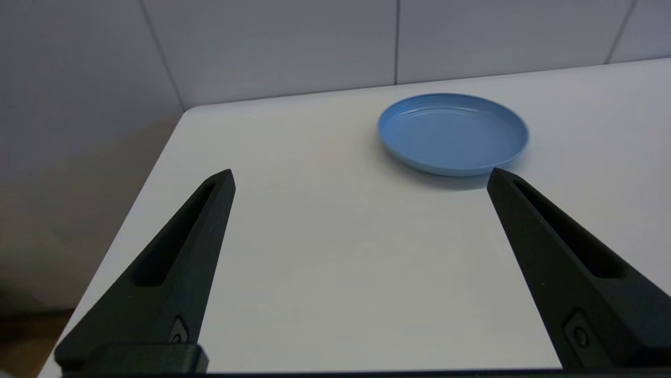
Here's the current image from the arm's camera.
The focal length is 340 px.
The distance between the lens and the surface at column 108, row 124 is 25 in.
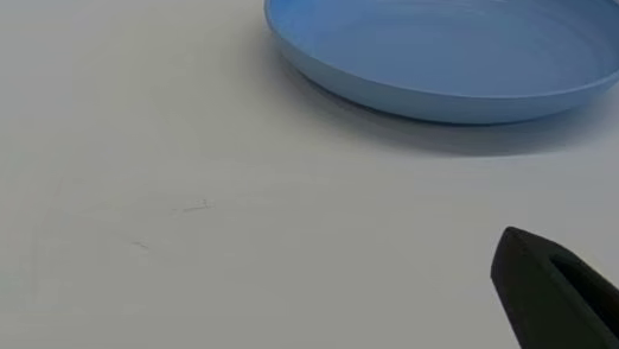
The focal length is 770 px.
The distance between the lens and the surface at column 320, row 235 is 13 in.
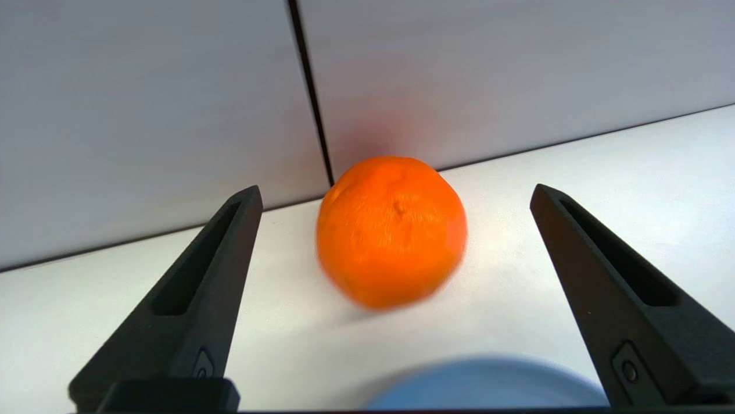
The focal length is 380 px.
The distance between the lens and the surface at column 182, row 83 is 5 in.
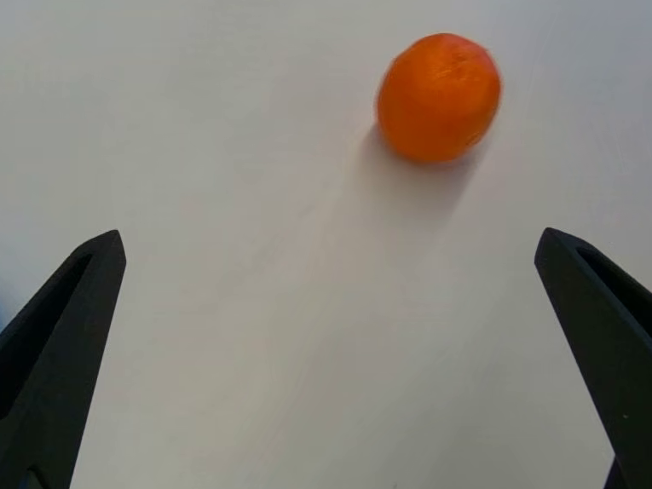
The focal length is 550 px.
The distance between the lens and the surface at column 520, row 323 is 13 in.
